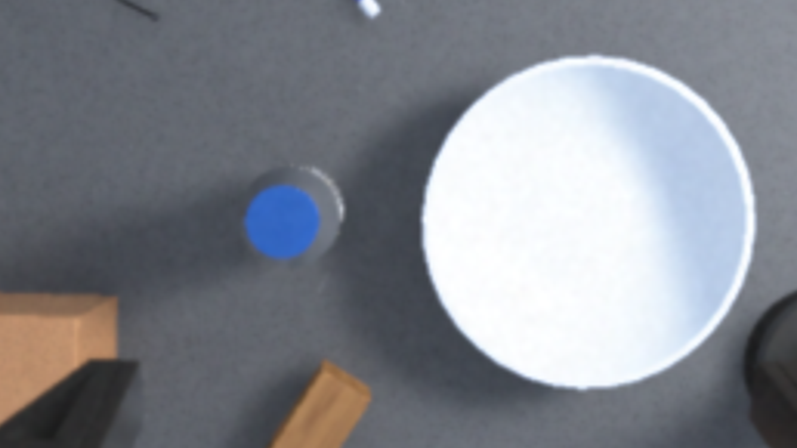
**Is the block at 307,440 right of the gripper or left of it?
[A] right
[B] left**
[B] left

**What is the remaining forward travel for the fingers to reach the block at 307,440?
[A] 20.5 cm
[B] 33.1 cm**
[B] 33.1 cm

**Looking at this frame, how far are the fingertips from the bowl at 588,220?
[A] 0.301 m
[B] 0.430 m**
[B] 0.430 m

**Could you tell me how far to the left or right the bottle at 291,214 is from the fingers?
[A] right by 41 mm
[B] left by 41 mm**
[B] left by 41 mm

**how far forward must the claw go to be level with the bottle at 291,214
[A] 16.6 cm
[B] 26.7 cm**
[B] 26.7 cm

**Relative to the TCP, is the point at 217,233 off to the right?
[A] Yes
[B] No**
[B] No

